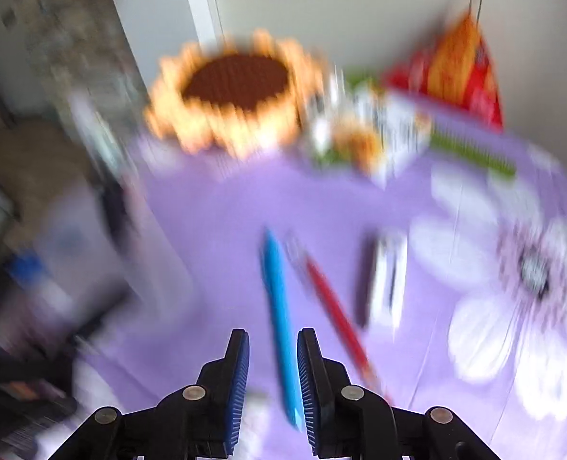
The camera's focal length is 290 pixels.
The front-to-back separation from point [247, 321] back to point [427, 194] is 0.054 meters.
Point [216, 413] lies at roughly 0.067 meters from the camera.
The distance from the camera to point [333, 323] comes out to 0.196 meters.
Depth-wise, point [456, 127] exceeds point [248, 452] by 0.160 meters.
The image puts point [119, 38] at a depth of 0.664 meters.
